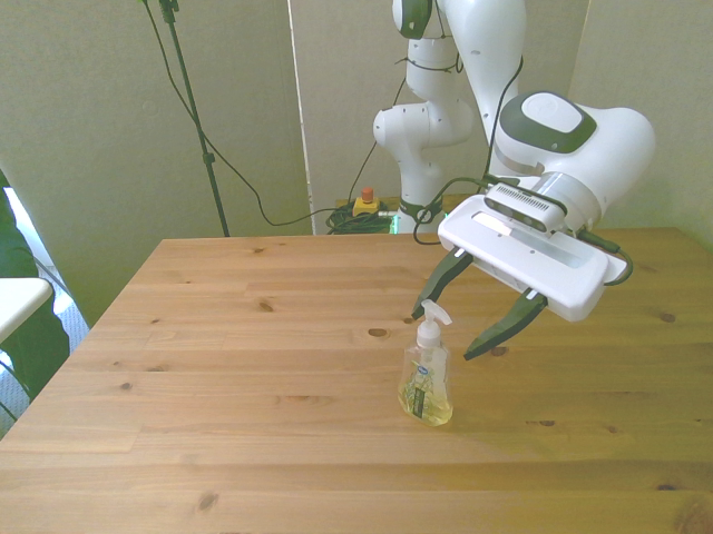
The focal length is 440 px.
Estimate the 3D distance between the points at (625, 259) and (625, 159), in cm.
12.1
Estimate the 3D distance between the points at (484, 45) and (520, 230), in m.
0.306
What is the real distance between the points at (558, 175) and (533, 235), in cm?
7.3
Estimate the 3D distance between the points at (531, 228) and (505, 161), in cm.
11.2
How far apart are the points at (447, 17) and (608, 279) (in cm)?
55.2
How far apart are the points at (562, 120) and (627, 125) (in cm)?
7.4
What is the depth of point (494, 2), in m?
0.600
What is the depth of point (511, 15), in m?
0.606
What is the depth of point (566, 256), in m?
0.458
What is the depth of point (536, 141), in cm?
50.4
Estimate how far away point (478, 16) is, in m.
0.611
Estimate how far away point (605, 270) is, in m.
0.430
